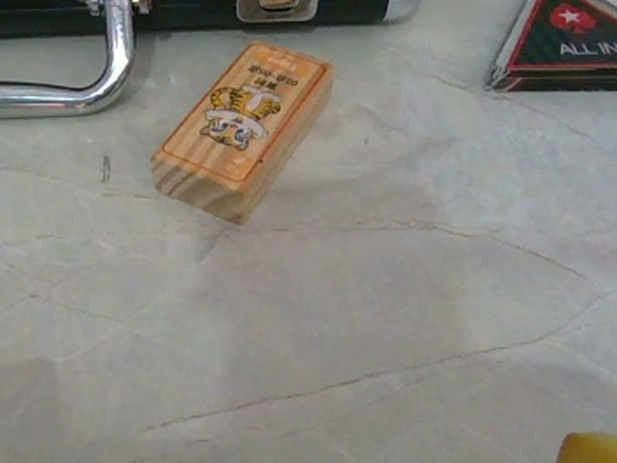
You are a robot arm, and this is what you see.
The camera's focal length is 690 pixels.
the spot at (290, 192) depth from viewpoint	8 inches.
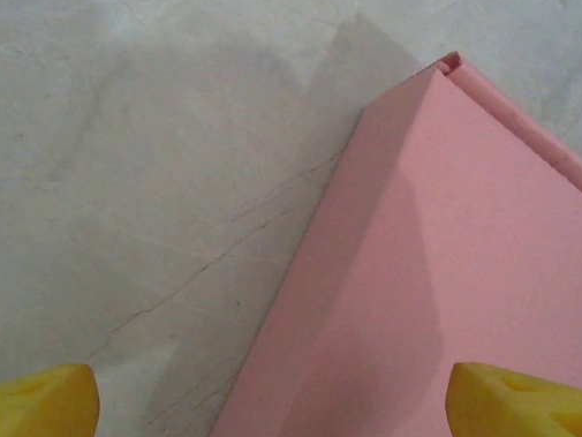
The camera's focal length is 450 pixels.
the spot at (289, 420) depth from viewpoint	4 inches.
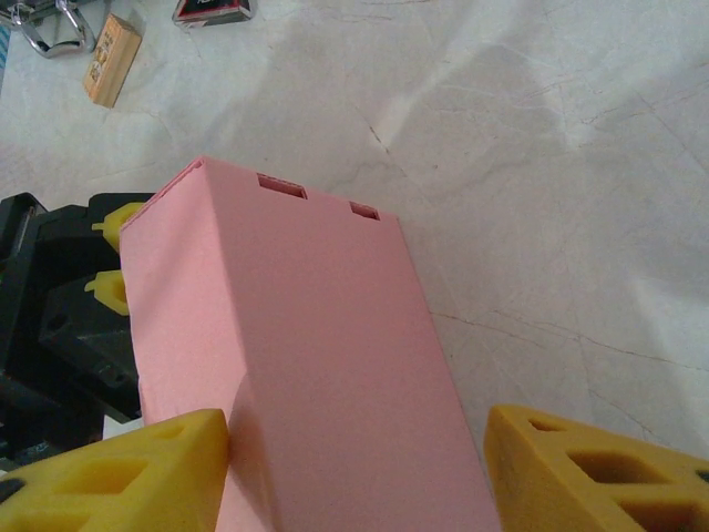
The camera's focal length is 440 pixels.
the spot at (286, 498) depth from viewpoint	3 inches.
